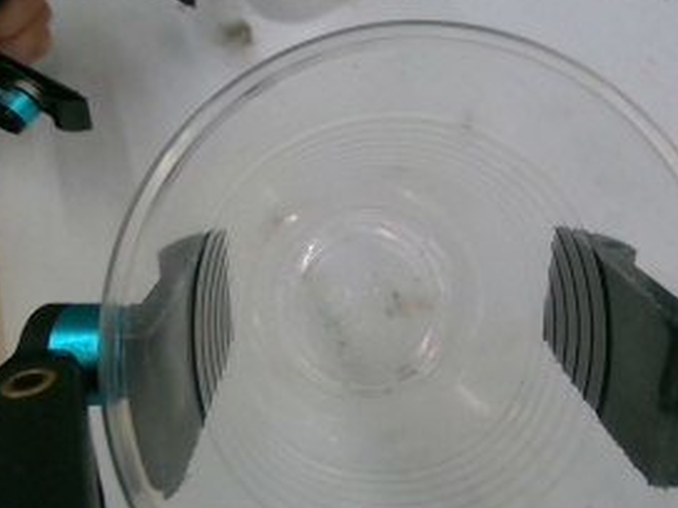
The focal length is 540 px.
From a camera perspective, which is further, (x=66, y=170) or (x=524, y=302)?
(x=66, y=170)

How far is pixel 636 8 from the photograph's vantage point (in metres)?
0.321

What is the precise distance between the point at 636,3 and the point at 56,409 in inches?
14.82

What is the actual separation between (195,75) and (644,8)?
27.2 cm

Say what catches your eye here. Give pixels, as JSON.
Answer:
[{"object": "clear cup", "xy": [415, 290]}]

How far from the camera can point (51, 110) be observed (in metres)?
0.224

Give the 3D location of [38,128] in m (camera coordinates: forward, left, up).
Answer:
(0.315, 0.178, 0.075)

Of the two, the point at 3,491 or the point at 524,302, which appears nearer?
the point at 3,491

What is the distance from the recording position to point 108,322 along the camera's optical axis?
7.8cm

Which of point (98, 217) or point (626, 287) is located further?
point (98, 217)

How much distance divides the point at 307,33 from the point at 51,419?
0.318m

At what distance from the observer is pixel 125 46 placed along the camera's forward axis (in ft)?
1.128

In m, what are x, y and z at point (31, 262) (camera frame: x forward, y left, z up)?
(0.273, 0.157, -0.004)

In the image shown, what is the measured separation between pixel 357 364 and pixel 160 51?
0.287m

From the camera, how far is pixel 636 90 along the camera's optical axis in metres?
0.291

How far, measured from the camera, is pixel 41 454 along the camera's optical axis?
5.4cm

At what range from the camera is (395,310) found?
0.132 metres

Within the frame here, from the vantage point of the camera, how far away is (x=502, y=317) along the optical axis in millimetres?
133
